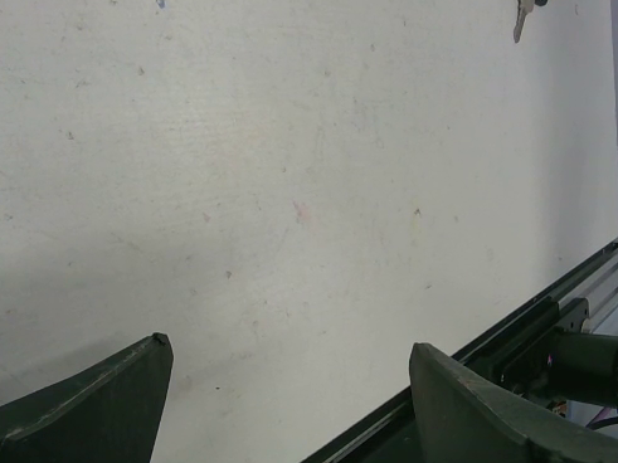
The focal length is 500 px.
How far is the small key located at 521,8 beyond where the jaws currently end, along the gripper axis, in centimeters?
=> Approximately 35.6 centimeters
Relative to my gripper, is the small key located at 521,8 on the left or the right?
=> Right
